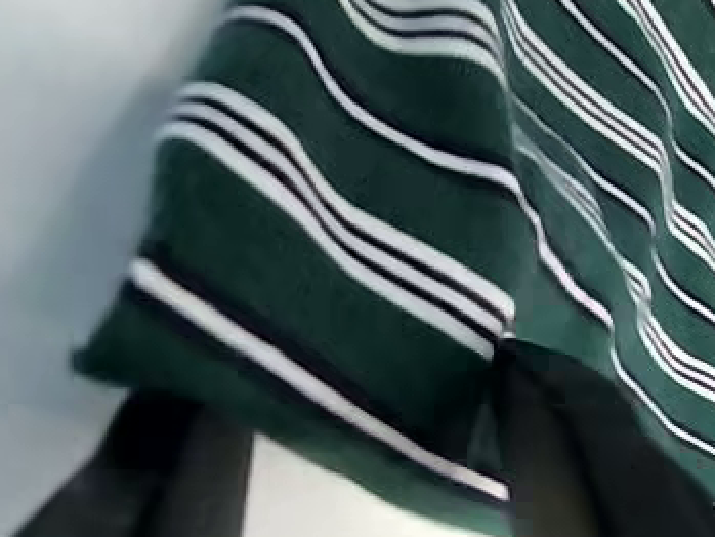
(1) Tell me the distance between the surface at <412, 326> and the surface at <638, 136>. Give it in cm. Just the number.
Solution: 11.0
(2) Depth difference? the surface at <638, 136> vs. the surface at <248, 189>. Give it in cm. Just the number.
Solution: 8.0
(3) What depth does the camera see the surface at <494, 162> at? Give it in cm. Just the number.
Solution: 10.7
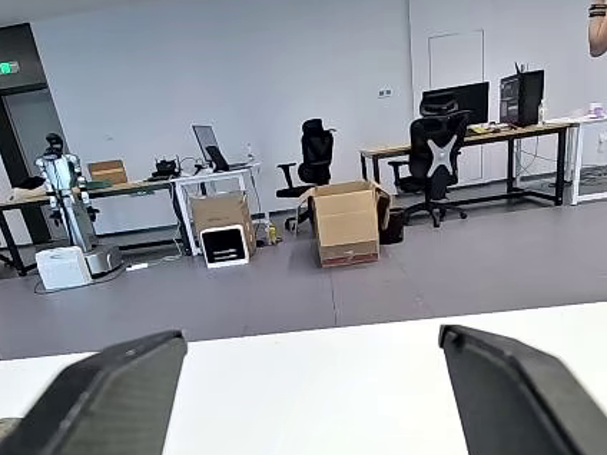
(4) Tell me the distance between the surface at <408, 329> and the surface at <526, 371>. Give it in cm. Just the number.
Solution: 33.1
(5) Depth difference? the surface at <557, 316> vs. the surface at <537, 428>. Give it in cm. Just the number.
Solution: 31.2
(6) What depth does the camera see the surface at <408, 329> at? Give it in cm. Just the number.
Solution: 38.2
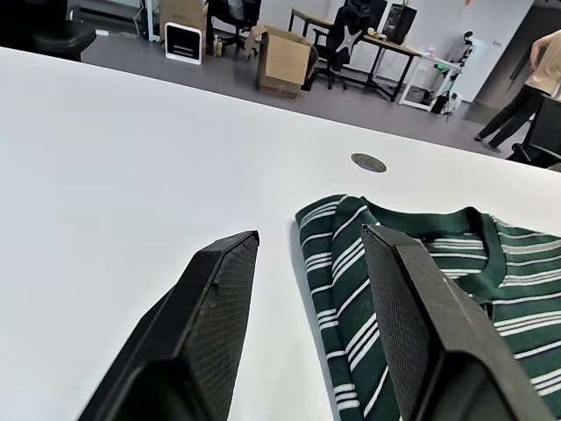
(7) Tell me the distance between the surface at <155, 282> and the surface at <74, 264>. Give it in cm. Just the number.
Solution: 4.9
(8) What depth does the camera see the surface at <529, 303> at? Give it in cm. Just the number.
Solution: 23.5
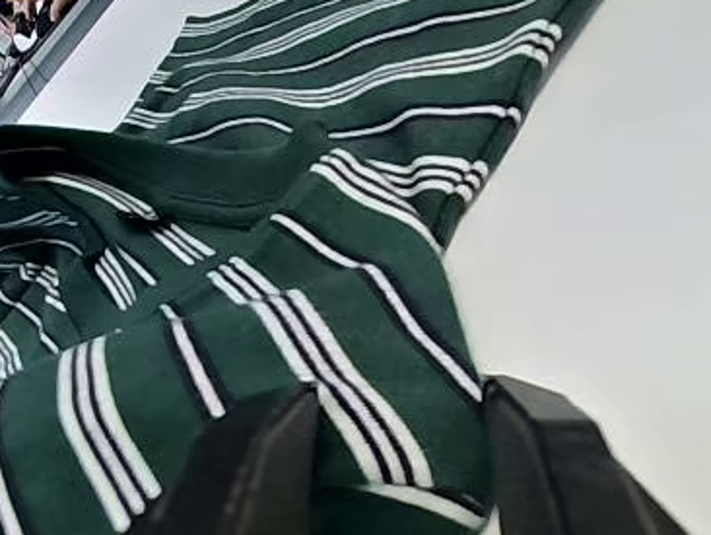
(9) Tell me the distance between the surface at <587, 353> and the surface at <523, 349>. Give it in cm. Just the number.
Solution: 1.3
(10) What depth does the camera see the surface at <183, 506> at? Give it in cm. Just the number.
Solution: 6.5
